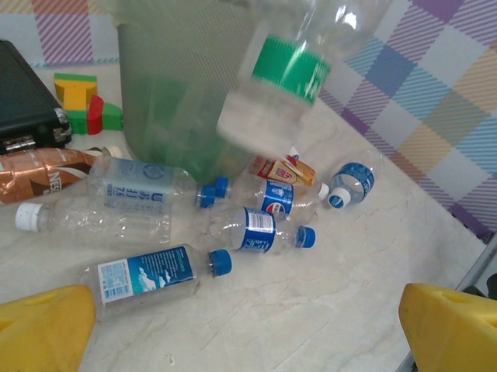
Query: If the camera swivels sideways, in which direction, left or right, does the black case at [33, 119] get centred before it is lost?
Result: Left
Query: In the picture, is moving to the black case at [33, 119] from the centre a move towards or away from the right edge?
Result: Away from
